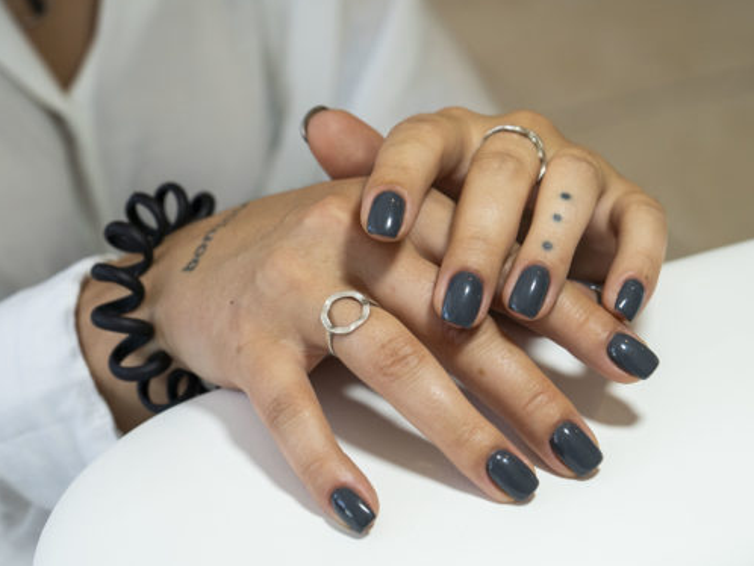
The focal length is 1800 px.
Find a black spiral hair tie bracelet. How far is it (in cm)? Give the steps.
Position in the image: (129, 276)
Opposite edges: (147, 409), (150, 194)
Size in the image = √((150 − 147)² + (409 − 194)²) = 215 px
Real size ≈ 6.2 cm
Distance = focal length × real size ÷ size in the image = 1800 × 6.2 ÷ 215 = 51.9 cm
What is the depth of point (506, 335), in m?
0.443
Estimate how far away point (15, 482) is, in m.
0.518
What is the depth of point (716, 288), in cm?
43.9
